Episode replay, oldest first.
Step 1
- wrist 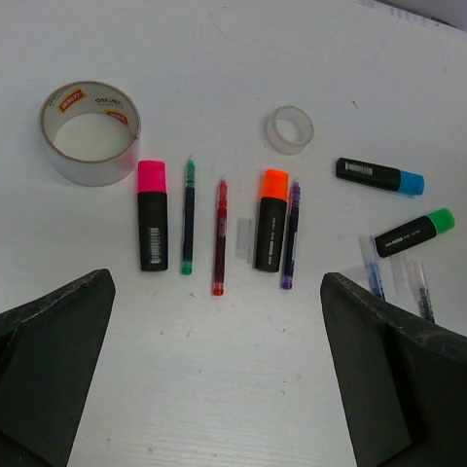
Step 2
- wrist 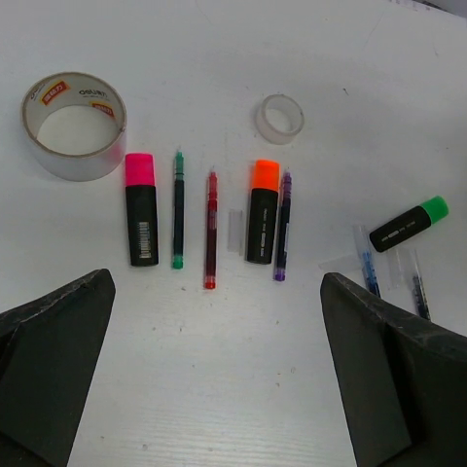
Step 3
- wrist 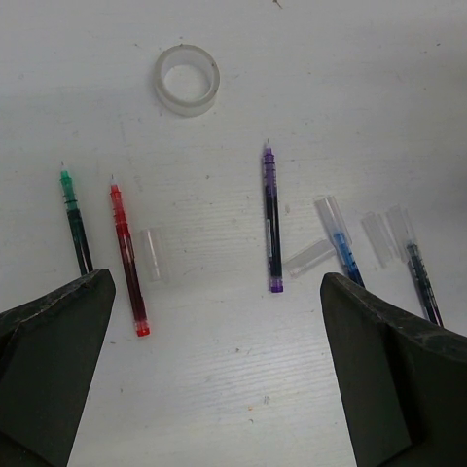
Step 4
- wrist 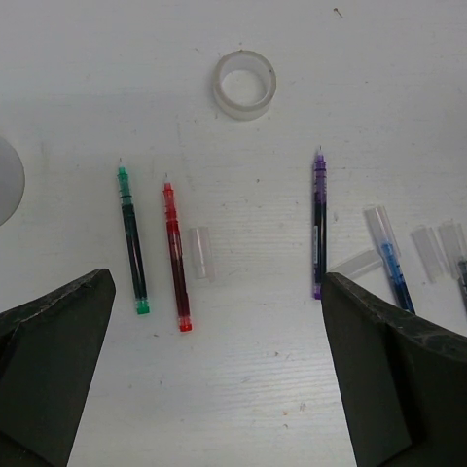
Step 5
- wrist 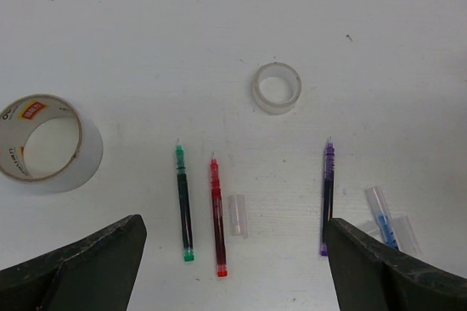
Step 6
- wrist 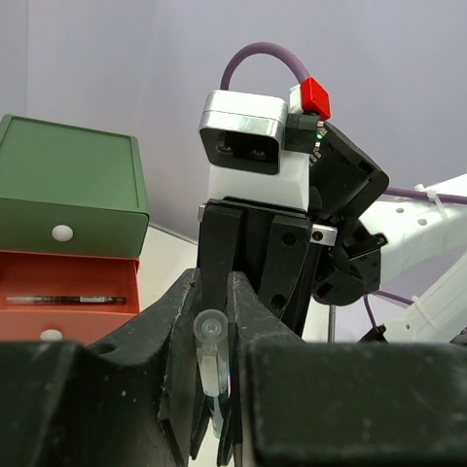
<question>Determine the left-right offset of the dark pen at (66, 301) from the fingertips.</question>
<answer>Left: 0.201 m</answer>
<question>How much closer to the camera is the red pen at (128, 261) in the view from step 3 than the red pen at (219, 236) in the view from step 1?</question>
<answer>0.081 m</answer>
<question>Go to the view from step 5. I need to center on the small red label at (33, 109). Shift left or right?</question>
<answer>Left</answer>
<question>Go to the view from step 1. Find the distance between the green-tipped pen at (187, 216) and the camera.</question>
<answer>Approx. 0.365 m</answer>
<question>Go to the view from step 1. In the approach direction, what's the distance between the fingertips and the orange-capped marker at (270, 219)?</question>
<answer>Approx. 0.171 m</answer>
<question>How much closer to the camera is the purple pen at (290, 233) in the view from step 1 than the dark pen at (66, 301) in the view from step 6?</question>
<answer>0.093 m</answer>
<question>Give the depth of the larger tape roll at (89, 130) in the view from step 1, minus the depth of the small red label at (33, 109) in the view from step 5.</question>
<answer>0.057 m</answer>
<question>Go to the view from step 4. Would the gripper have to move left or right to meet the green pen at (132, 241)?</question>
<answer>Left</answer>
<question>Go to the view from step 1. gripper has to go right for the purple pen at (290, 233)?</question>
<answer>Yes</answer>
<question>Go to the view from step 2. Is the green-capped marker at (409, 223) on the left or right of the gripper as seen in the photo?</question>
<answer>Right</answer>
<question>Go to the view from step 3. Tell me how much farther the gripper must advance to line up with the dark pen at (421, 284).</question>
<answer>Approx. 0.090 m</answer>
